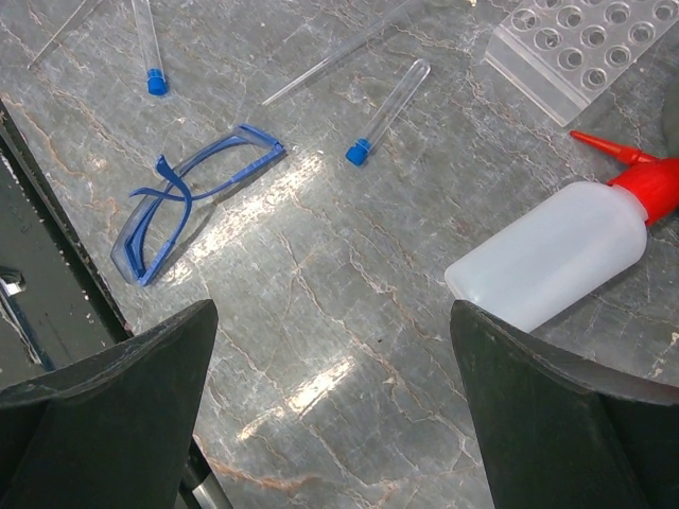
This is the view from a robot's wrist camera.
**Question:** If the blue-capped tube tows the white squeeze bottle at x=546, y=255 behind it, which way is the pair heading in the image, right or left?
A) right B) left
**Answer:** B)

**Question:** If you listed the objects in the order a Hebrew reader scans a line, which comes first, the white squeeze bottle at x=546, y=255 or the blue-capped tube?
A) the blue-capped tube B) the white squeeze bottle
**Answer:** B)

